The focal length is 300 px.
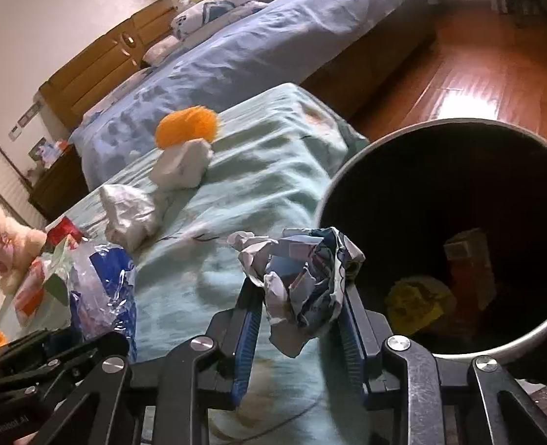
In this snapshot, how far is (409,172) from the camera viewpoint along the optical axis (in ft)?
0.811

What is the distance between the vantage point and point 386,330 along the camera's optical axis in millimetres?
85

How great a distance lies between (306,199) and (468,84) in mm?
1195

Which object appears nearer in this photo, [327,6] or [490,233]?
[490,233]

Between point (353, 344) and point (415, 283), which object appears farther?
point (415, 283)

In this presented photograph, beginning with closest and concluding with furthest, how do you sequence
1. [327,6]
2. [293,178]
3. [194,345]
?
[194,345] → [293,178] → [327,6]

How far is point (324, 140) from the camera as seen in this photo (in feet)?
1.062

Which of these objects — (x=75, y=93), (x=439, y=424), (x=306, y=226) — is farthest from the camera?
(x=75, y=93)

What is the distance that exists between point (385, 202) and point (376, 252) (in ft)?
0.150

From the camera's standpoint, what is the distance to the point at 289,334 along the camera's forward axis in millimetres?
97

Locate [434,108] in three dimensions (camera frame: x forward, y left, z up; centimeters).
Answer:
(96.5, -60.3, 42.8)

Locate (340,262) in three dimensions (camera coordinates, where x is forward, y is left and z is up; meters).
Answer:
(0.104, -0.023, -0.014)

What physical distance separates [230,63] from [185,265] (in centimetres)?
62.7

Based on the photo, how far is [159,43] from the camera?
2172 millimetres

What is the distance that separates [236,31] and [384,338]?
0.910 meters

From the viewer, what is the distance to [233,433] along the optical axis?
12.7cm

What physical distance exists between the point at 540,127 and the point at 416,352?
41.91 inches

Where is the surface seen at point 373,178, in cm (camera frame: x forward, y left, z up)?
(24.7, -8.5, 3.8)

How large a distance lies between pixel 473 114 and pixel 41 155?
268.3 centimetres

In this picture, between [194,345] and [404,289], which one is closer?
[194,345]

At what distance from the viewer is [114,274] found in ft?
0.605

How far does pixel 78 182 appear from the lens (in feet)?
6.431

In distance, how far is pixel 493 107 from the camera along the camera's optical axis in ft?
2.672
